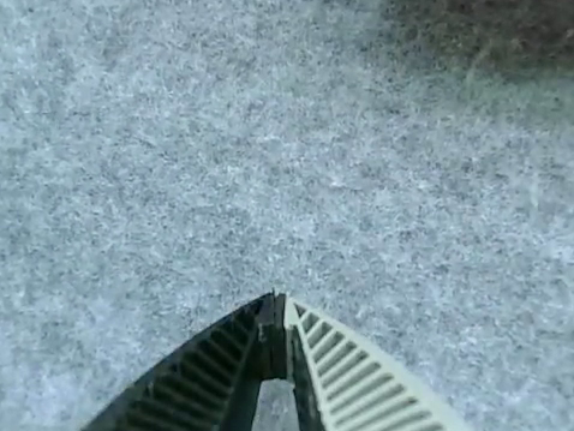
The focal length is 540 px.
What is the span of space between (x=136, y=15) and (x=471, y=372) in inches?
4.83

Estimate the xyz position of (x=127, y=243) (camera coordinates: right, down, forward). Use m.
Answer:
(-0.039, 0.007, 0.135)

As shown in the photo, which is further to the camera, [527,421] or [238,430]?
[527,421]

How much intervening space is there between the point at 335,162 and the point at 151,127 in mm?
47

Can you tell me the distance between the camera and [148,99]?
0.139 metres

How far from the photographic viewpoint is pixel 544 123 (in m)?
0.136

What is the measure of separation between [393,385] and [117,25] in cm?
11.0

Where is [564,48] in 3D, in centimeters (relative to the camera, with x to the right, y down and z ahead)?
(7.0, -4.2, 13.7)

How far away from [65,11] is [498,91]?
0.368ft

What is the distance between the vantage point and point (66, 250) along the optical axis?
0.136 m

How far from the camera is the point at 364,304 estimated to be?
133 mm

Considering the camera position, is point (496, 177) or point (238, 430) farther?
point (496, 177)

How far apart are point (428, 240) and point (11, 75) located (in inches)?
4.45

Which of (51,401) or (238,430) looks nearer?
(238,430)

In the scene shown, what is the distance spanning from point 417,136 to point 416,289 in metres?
0.038

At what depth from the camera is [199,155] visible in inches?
5.40

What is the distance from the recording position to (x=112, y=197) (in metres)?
0.137

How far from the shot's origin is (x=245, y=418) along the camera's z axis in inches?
4.14

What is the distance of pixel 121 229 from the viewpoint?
0.136 m

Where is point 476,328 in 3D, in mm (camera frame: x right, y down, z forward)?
(46, 28, 132)

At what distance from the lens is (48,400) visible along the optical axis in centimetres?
13.3
